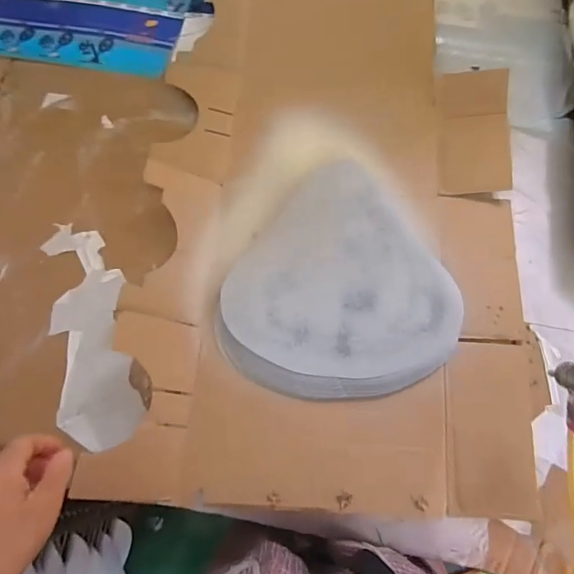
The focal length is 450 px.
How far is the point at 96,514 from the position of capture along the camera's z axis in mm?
1008

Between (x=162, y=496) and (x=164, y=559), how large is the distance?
775 millimetres

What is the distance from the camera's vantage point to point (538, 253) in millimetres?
672

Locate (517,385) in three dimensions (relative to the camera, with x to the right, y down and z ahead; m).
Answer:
(0.332, 0.142, 0.605)

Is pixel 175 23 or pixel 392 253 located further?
pixel 175 23

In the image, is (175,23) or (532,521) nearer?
(532,521)

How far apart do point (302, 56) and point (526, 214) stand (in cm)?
50.9

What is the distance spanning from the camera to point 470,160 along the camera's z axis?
73.2 cm

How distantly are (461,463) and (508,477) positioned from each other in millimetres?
63

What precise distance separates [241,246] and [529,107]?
0.594 m

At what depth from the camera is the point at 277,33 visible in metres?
0.865

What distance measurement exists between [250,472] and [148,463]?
133 mm

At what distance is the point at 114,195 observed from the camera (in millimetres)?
771

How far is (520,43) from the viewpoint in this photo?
84.1 cm

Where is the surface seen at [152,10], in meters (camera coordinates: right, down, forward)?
(-0.259, -0.546, 0.923)

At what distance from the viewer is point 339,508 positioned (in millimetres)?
567

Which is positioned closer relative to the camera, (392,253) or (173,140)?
(392,253)

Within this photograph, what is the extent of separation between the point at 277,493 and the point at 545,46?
929 millimetres

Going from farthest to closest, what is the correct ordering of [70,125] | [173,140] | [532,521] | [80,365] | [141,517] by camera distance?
[141,517], [70,125], [173,140], [80,365], [532,521]

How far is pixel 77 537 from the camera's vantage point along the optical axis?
947 mm

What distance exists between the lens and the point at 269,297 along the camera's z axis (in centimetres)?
65.6

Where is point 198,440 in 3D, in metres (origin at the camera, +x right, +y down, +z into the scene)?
(-0.117, 0.209, 0.621)

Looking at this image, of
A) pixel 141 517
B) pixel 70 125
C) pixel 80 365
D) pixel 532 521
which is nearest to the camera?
pixel 532 521
